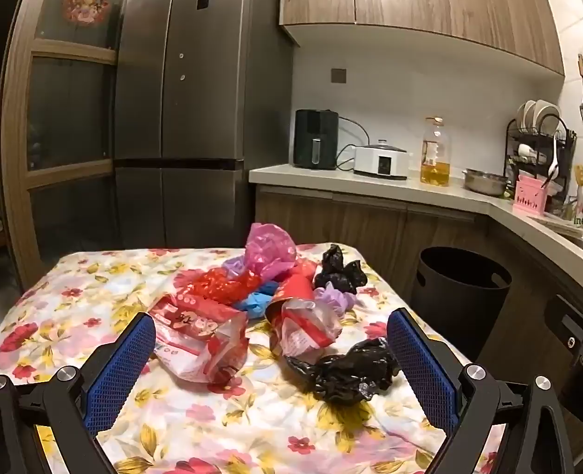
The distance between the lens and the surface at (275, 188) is 113.2 cm.
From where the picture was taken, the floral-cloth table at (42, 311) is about 32.0 cm away.
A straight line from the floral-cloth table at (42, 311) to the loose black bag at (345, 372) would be 47.5 cm long.
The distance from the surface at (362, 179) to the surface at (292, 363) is 92.8 cm.
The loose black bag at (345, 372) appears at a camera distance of 28.7 cm.
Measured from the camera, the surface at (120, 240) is 129.6 cm away.
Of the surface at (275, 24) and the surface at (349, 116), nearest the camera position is the surface at (275, 24).
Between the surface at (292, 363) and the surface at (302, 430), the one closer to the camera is the surface at (302, 430).
